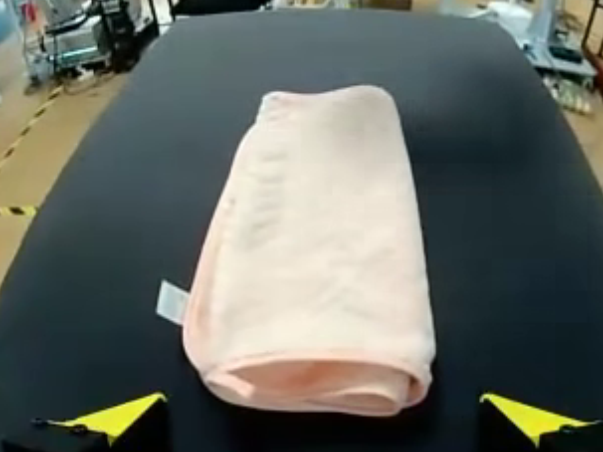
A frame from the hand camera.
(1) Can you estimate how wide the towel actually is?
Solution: 7.5 inches
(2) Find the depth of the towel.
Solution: 11.4 inches
